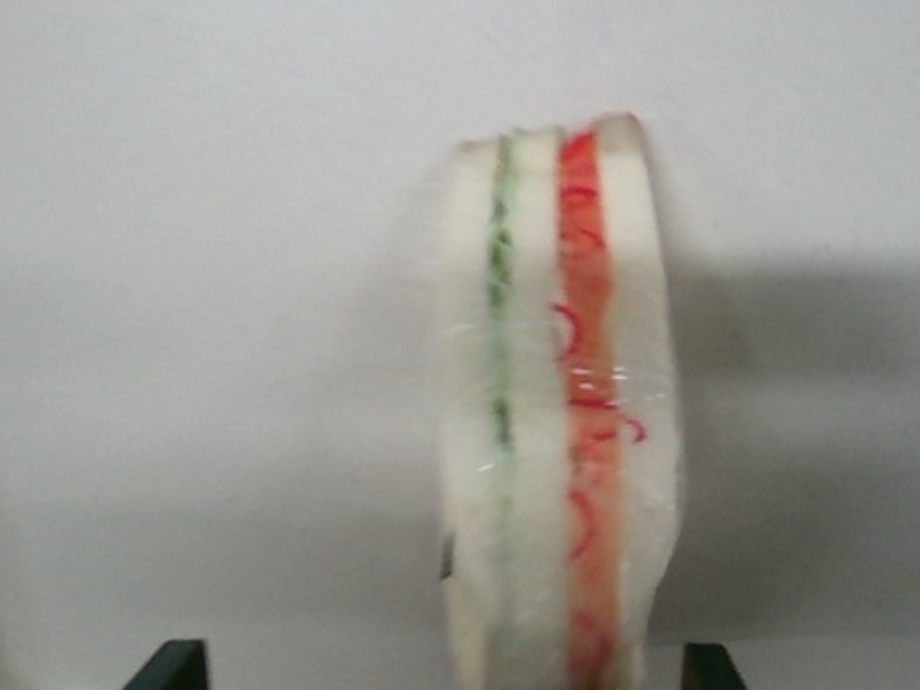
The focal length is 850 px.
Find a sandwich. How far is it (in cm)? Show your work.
Location: (553, 488)
Edges: (439, 489), (681, 477)
Size in the image = sqrt((681 - 439)^2 + (489 - 477)^2) = 242 px
Physical size ≈ 4.9 cm
Distance = focal length * physical size / size in the image = 850 * 4.9 / 242 = 17.2 cm
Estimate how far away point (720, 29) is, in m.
0.205
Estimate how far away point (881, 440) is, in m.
0.234
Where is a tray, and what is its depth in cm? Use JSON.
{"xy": [162, 247], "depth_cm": 23.6}
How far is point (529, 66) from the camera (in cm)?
21.2
